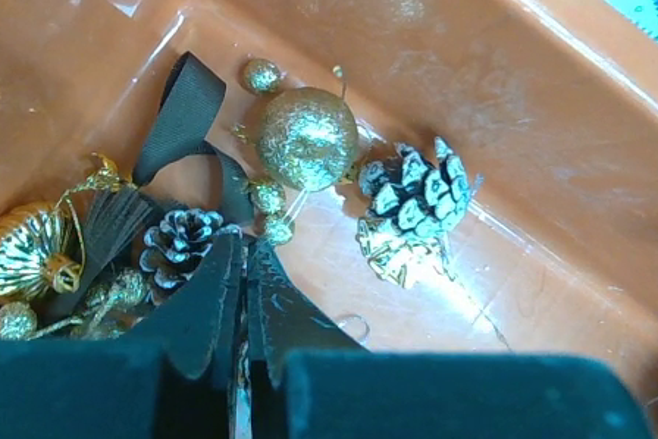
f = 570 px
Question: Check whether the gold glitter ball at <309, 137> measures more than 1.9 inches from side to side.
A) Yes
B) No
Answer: B) No

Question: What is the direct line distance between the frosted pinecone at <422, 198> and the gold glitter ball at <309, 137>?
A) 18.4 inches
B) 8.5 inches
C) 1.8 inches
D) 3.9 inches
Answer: C) 1.8 inches

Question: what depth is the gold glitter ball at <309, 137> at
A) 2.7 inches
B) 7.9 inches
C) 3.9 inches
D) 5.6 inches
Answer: B) 7.9 inches

